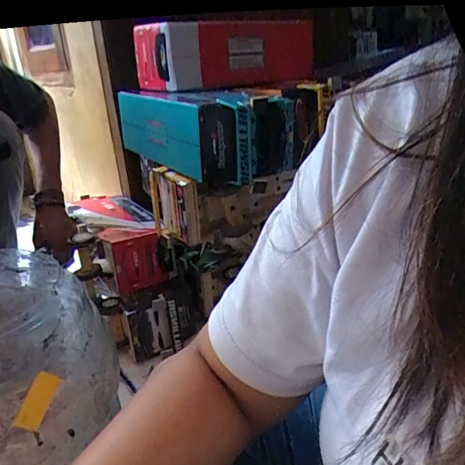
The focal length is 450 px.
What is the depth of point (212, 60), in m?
0.868
